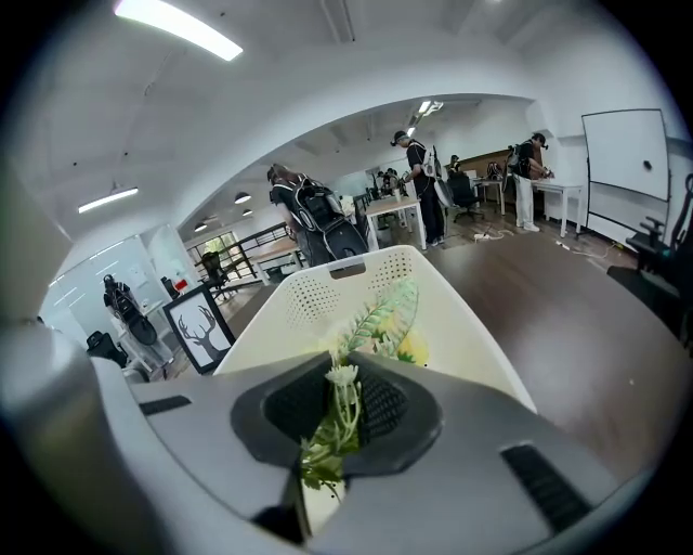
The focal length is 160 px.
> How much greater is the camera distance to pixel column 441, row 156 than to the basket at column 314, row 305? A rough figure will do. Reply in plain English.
Looks like 127 inches.
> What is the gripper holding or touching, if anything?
An artificial-looking flower sprig with leaves
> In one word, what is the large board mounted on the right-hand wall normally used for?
Writing
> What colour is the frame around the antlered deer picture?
Black
